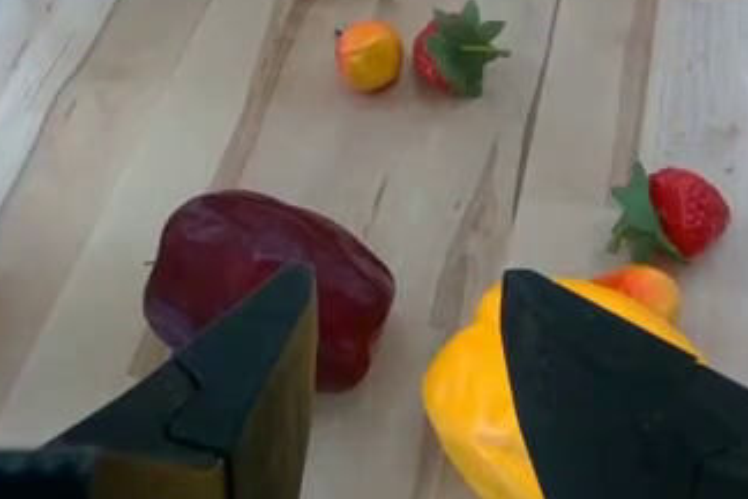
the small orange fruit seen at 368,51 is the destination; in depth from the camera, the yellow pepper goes farther
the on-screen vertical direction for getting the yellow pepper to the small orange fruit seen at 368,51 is up
